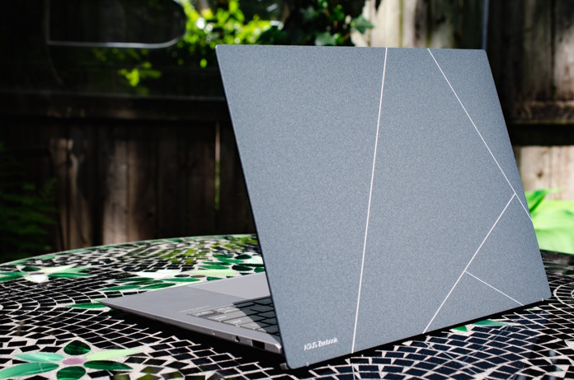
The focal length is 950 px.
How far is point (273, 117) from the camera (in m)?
0.635
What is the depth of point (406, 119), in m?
0.701
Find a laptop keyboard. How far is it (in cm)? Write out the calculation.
Location: (245, 315)
Endpoints: (188, 313), (275, 316)
Size in the image = √((275 - 188)² + (316 - 313)²) = 87 px
Real size ≈ 6.0 cm
Depth = focal length × real size / size in the image = 950 × 6.0 / 87 = 65.5 cm
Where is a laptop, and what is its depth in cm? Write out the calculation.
Location: (366, 204)
Endpoints: (181, 326), (498, 111)
Size in the image = √((498 - 181)² + (326 - 111)²) = 383 px
Real size ≈ 26.8 cm
Depth = focal length × real size / size in the image = 950 × 26.8 / 383 = 66.5 cm
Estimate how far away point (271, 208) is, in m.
0.615
